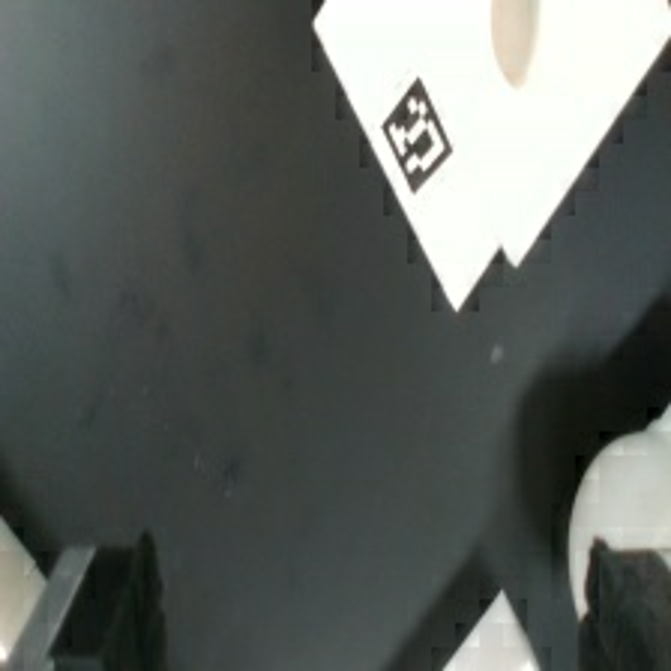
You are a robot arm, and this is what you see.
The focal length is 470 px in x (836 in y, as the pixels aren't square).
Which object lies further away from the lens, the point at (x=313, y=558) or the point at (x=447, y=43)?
the point at (x=313, y=558)
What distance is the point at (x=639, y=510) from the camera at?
177 mm
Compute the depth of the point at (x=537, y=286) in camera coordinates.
205 mm
